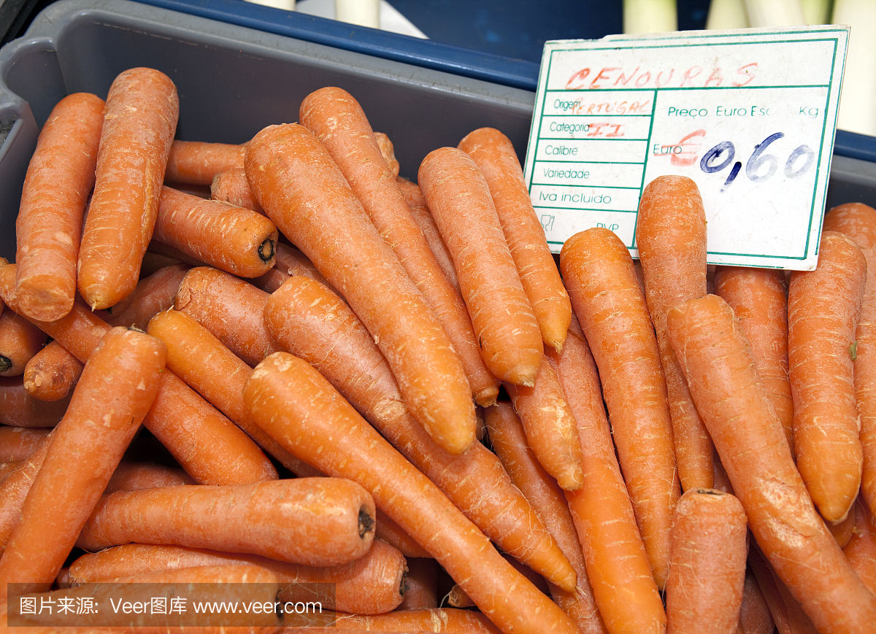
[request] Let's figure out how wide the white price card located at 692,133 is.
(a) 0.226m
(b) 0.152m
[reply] b
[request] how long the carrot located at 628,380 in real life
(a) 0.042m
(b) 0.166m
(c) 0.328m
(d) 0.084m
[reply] b
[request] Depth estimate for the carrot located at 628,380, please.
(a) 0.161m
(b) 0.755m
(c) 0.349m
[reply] c
